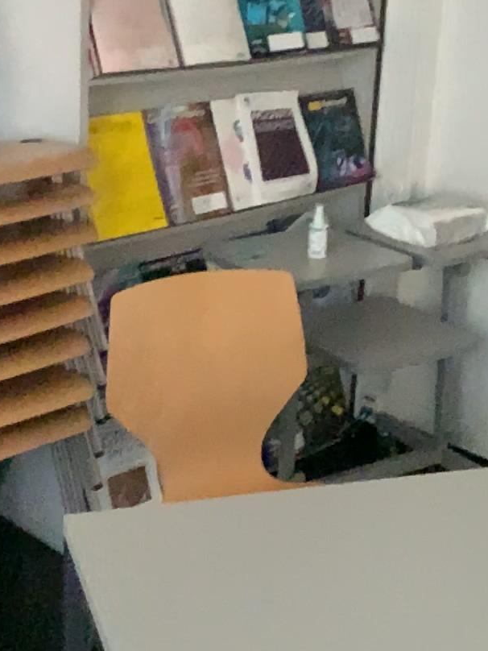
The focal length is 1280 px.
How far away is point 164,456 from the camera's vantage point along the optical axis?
99.6 inches

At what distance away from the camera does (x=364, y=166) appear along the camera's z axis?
3.45 metres

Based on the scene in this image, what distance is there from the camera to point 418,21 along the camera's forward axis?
332 cm

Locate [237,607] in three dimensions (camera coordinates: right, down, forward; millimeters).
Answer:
(-8, 342, 1601)

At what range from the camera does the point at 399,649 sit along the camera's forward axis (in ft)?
5.03

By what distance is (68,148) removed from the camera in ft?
9.03

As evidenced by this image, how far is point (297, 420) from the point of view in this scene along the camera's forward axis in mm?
2741

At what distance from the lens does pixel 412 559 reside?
1.73 m

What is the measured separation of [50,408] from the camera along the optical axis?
2.66 metres

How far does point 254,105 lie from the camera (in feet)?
10.3
